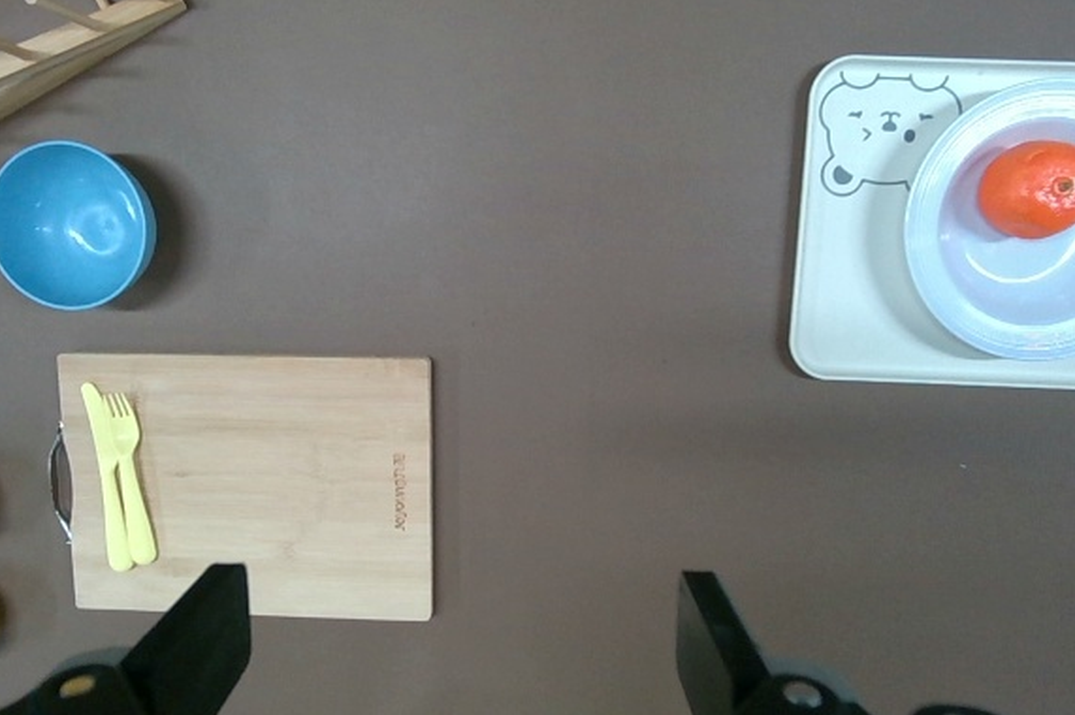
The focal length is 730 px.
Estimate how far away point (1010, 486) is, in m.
0.631
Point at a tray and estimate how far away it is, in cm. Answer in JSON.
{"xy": [863, 326], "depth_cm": 61.7}
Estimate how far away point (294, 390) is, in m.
0.633
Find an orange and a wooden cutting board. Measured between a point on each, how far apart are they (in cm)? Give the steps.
Orange: at (1038, 187), depth ≈ 54.3 cm
Wooden cutting board: at (285, 467), depth ≈ 64.2 cm
Difference in the image plane ≈ 63.7 cm
Depth difference = 64.2 - 54.3 = 9.9 cm
Straight-line distance = √(difference in the image plane² + depth difference²) = √(63.7² + 9.9²) = 64.5 cm
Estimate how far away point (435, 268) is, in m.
0.628
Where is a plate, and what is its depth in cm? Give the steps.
Position in the image: (1017, 298)
Opposite edges: (1005, 91), (1005, 356)
Span in pixels = 356 - 91 = 265 px
Actual span ≈ 21.8 cm
Depth = focal length · actual span / span in pixels = 730 · 21.8 / 265 = 60.1 cm
